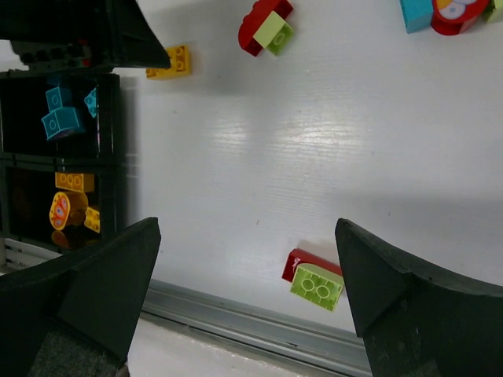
To move the view from the lime-on-red lego at (254, 20) over to the cyan lego at (61, 122), should the camera pan left or right? left
Copying the photo's arrangement of the cyan lego at (61, 122) and the red lego at (297, 257) onto a shelf, which side would the red lego at (297, 257) occupy, left or right? right
